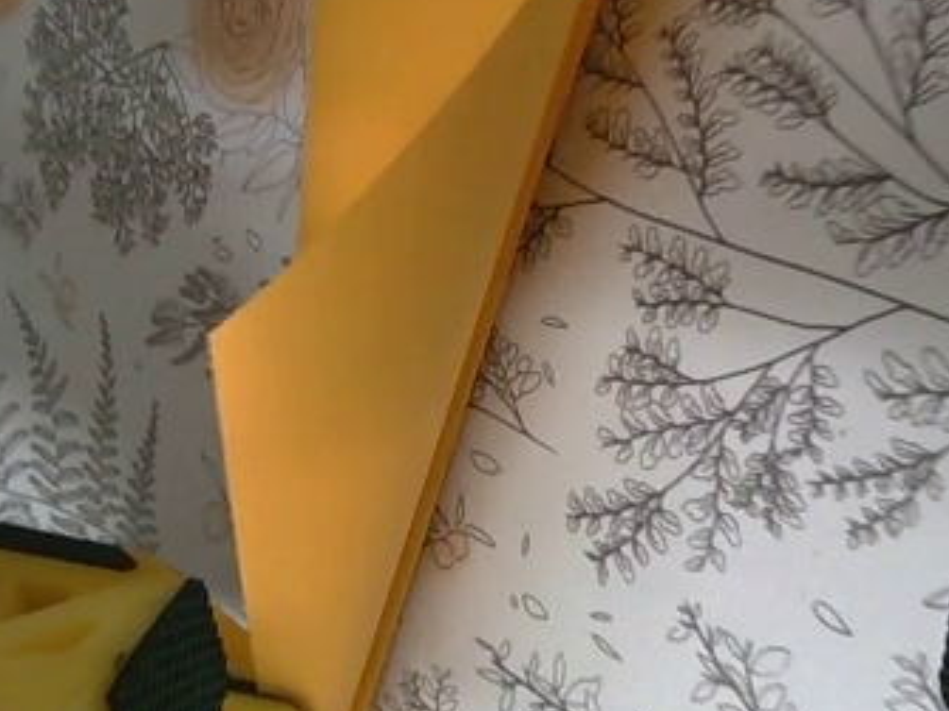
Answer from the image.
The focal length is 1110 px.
Quick check: fingertips to the paper seen at (358,460), along the approach axis, how far? (Unit: cm) Tell me briefly.
5.8 cm.
Sideways, where's the paper seen at (358,460) compared to the fingertips? (Unit: cm) Tell me briefly.
From here, 3.1 cm to the left.
